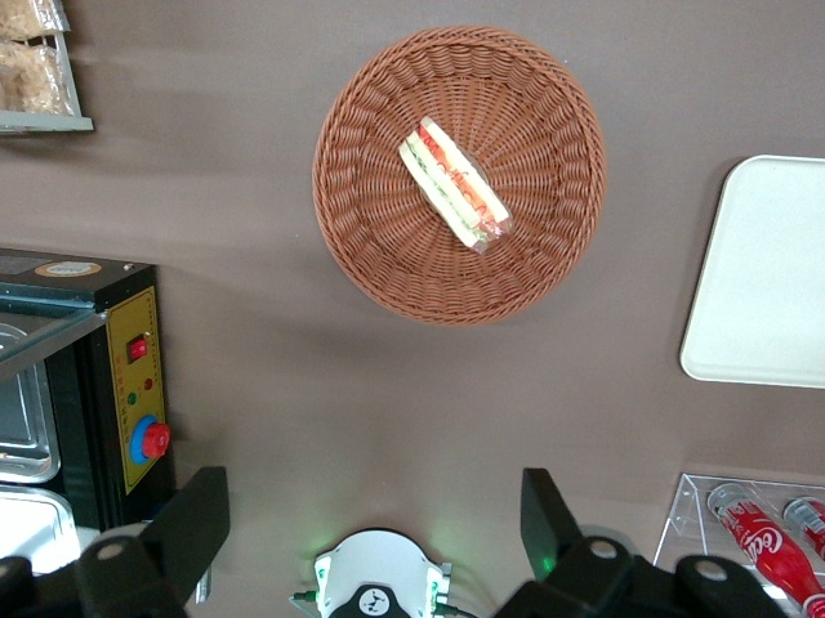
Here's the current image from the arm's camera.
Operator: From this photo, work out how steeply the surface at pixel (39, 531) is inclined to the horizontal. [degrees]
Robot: 1
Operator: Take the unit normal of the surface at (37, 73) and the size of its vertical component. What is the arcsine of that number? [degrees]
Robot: 82
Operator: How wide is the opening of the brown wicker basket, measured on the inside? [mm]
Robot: 272
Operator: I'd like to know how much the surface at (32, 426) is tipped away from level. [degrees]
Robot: 7
